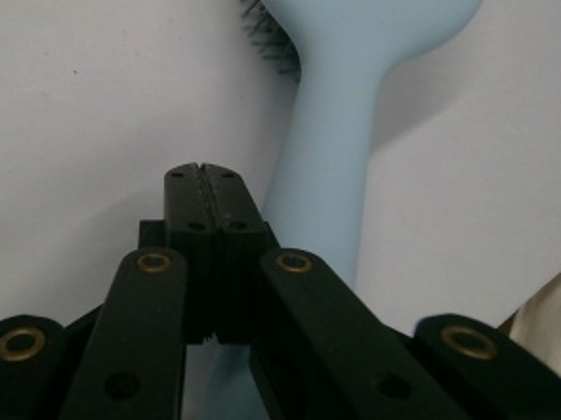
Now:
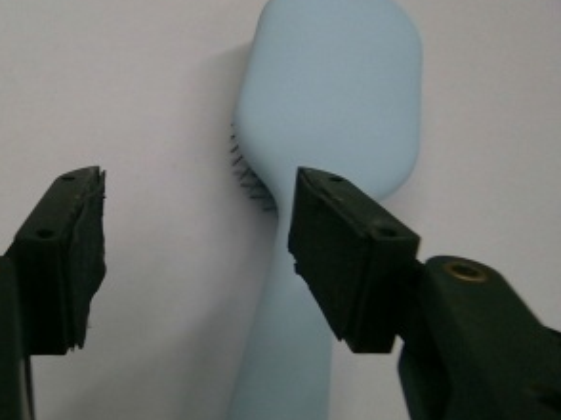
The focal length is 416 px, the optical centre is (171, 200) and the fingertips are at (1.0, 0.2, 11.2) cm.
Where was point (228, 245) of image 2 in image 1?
[235, 112]
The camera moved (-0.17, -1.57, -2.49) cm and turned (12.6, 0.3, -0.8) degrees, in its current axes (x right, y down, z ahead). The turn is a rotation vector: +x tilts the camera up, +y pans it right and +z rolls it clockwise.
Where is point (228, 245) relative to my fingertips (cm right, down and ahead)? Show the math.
In image 1: (235, 112)
Lens distortion: small
Corrected for the turn = (235, 112) rotated by (-12.6, -0.3, 0.8) degrees = (232, 206)
Disparity in y = 206 - 245 = -39 px
Pixels from centre = 206 - 200 = 6 px
Depth = (focal length * move down - pixels from centre * move ahead) / disparity = (416 * (-1.57) - 6 * (-2.49)) / (-39) = (-653.12 - (-14.94)) / (-39) = -638.18 / (-39) = 16.4 cm
Right of the camera = (x - centre x) * depth / focal length = (228 - 171) * 16.4 / 416 = 2.2 cm
Down from the camera = (y - centre y) * depth / focal length = (245 - 200) * 16.4 / 416 = 1.8 cm
Offset = (right, down, depth) - fingertips = (2.2, 1.8, 16.4) - (1.0, 0.2, 11.2) = (1.2, 1.6, 5.2) cm
Between the fingers? no
